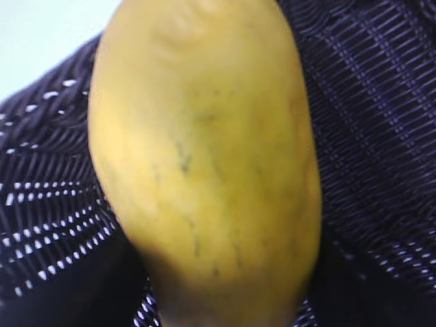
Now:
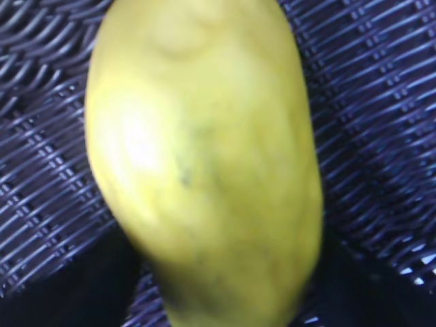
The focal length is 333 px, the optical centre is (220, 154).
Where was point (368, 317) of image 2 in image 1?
on the gripper
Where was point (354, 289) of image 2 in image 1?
on the gripper
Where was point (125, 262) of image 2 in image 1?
on the gripper
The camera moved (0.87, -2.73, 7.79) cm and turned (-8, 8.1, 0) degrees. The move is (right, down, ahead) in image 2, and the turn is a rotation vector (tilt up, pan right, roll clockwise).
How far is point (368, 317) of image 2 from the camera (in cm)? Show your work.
Match in image 1: it moves with the camera, so can't triangulate
Estimated depth ≈ 8.6 cm
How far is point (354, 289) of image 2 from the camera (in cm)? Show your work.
Match in image 1: it moves with the camera, so can't triangulate
Estimated depth ≈ 9.3 cm
